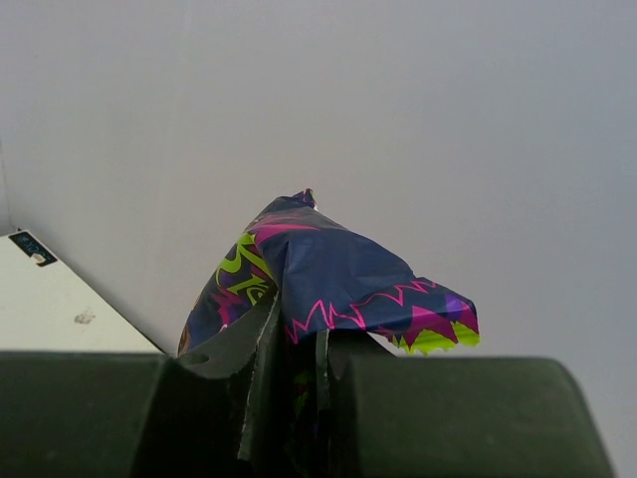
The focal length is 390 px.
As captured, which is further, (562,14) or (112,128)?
(112,128)

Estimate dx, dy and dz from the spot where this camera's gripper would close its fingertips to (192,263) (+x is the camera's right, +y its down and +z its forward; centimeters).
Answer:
(-18.2, 1.1, 43.2)

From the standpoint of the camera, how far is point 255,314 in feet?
0.34

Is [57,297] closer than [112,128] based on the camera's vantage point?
No

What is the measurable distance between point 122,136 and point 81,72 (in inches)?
4.31

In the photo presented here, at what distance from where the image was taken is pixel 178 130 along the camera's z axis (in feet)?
1.65

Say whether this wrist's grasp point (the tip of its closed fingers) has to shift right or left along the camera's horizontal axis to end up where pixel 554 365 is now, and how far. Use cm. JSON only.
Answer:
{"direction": "right", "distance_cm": 2.7}

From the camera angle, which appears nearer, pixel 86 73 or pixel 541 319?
pixel 541 319

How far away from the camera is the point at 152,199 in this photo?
57.6 cm

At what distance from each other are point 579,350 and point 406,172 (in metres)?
0.23

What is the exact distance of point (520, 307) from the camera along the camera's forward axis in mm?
365

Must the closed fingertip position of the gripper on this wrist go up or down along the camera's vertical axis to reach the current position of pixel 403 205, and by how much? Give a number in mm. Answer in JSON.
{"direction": "up", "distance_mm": 56}

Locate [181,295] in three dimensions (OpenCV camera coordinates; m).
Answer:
(-0.220, 0.081, 0.624)

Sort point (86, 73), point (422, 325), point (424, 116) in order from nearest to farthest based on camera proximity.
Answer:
1. point (422, 325)
2. point (424, 116)
3. point (86, 73)

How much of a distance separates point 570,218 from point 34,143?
809 mm

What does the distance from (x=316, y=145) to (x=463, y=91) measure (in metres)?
0.15

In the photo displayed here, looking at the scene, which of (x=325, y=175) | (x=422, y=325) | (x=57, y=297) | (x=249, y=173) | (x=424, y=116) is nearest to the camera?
(x=422, y=325)

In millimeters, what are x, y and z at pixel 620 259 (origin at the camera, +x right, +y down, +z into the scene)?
(247, 12, 316)

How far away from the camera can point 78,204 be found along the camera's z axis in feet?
2.24

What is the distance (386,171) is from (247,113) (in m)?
0.18

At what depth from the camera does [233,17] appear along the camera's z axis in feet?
1.35

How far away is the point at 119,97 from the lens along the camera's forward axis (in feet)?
1.75

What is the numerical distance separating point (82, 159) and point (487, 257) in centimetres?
62.2

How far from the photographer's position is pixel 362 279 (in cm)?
10.2

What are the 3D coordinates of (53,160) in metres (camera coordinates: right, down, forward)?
(-0.461, -0.146, 0.669)

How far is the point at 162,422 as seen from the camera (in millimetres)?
38

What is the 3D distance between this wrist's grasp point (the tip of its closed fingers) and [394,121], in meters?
0.27
